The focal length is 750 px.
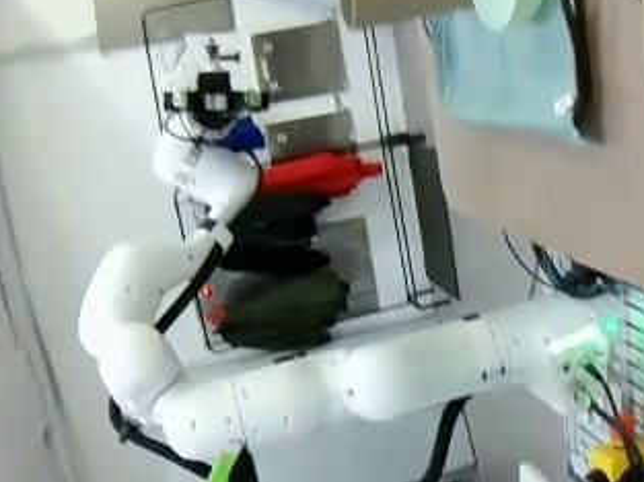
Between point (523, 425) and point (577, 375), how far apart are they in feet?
8.997

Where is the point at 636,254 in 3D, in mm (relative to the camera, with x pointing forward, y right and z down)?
(643, 288, 11)

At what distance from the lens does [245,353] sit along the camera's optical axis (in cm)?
445.9

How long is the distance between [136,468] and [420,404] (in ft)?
13.182

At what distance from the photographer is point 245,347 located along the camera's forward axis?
14.087ft

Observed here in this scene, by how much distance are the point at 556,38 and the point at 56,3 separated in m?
3.820

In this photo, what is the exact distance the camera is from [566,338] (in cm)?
100.8

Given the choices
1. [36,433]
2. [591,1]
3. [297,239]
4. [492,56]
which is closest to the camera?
[591,1]

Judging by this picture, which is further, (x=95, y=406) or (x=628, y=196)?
(x=95, y=406)

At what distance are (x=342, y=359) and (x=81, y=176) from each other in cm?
346.1

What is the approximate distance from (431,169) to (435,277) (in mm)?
691

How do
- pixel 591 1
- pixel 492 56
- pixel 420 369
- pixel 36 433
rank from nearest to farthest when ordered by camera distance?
pixel 591 1 < pixel 492 56 < pixel 420 369 < pixel 36 433

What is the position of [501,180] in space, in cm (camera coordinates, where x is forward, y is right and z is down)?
(95.1, 23.1, -8.0)

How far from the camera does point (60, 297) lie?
4269 millimetres

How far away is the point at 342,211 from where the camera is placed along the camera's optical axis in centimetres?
448.4

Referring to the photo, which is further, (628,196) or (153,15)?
(153,15)

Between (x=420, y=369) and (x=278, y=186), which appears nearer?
(x=420, y=369)

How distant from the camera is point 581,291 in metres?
0.997

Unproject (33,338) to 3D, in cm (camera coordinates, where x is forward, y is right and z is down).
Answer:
(416.7, -170.7, 55.1)

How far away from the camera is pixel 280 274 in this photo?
14.436ft

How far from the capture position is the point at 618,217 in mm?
664

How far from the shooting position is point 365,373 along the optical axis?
0.977 meters

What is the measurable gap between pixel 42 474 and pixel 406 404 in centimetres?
344.5
